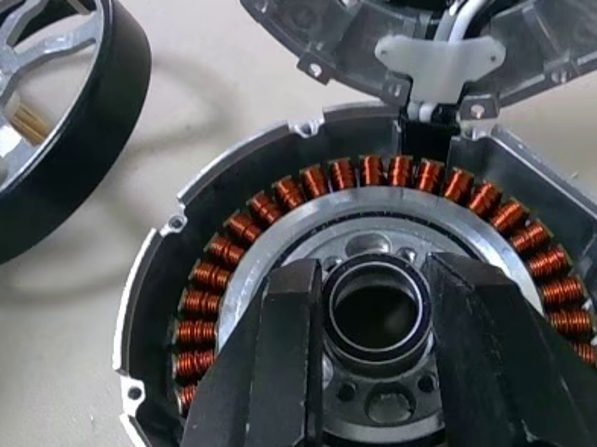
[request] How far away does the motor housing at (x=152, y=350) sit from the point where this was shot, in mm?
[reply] 115 mm.
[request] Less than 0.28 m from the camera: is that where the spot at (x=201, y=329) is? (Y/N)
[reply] Y.
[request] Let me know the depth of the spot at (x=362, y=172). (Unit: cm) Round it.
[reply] 12 cm.
